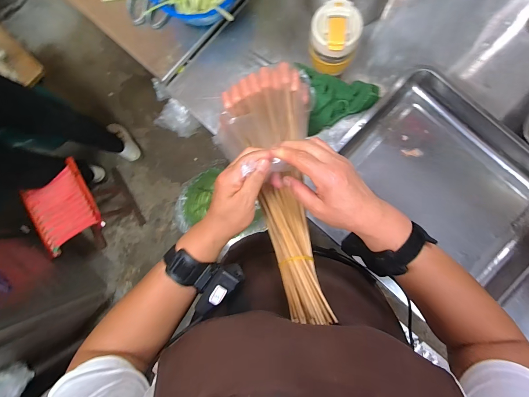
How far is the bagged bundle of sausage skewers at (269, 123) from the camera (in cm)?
40.0
